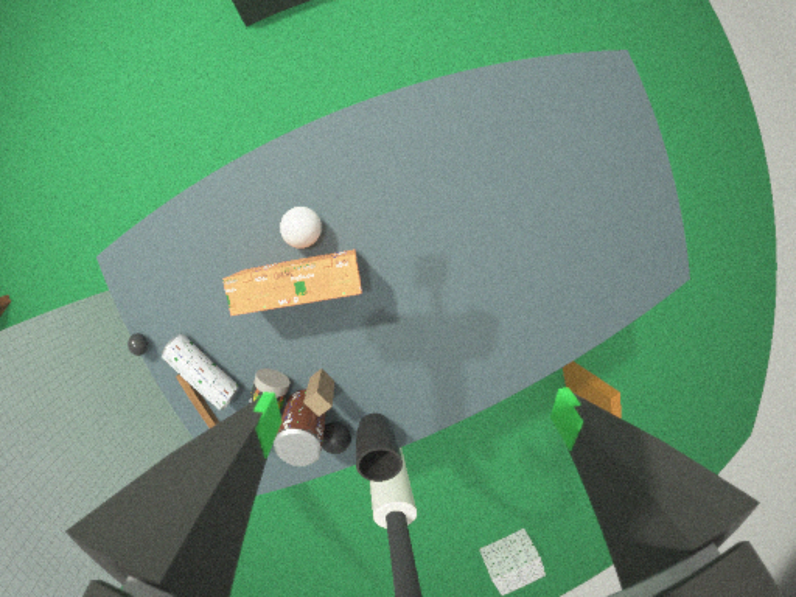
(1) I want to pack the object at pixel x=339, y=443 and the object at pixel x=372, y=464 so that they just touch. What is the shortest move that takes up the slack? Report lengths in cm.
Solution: 0.9cm
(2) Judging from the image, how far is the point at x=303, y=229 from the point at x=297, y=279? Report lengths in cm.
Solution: 6.8cm
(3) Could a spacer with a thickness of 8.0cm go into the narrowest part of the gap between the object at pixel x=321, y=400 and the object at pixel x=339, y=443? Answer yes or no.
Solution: no
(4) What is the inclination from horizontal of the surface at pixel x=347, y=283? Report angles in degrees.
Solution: 0 degrees
